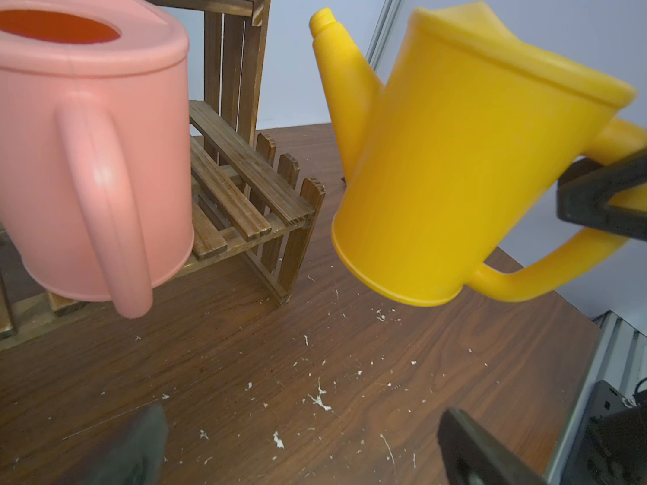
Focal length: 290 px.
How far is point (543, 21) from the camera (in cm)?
52.6
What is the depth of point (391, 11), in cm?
72.4
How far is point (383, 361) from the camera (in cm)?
37.4
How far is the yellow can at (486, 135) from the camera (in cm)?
13.8
